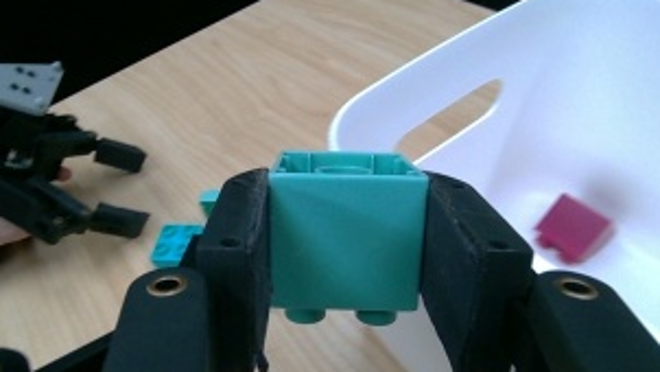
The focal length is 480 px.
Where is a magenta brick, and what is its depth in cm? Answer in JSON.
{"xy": [575, 228], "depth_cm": 28.4}
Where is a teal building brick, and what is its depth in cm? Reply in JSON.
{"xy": [346, 230], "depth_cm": 9.9}
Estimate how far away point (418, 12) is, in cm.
53.9
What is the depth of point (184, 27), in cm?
83.0
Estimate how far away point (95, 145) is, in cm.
39.7
